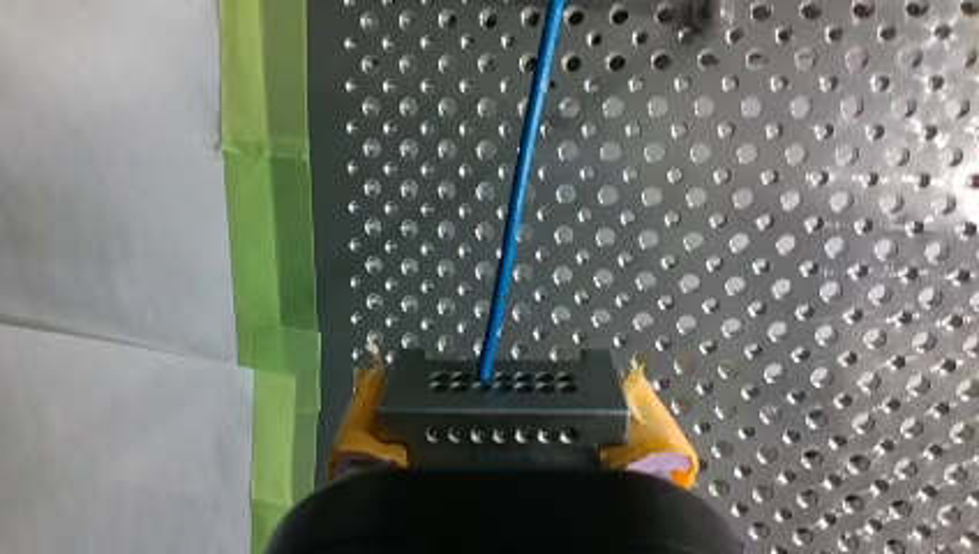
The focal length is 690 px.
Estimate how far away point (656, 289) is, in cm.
33.0
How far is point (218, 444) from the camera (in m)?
0.414
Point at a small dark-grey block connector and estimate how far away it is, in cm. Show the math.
Position in the image: (509, 393)
Edges: (379, 408), (626, 408)
Size in pixels = 626 - 379 = 247 px
True size ≈ 4.0 cm
Distance = focal length * true size / size in pixels = 690 * 4.0 / 247 = 11.2 cm
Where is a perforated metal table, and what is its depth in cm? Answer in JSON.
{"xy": [811, 287], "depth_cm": 31.3}
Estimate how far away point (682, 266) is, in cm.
32.5
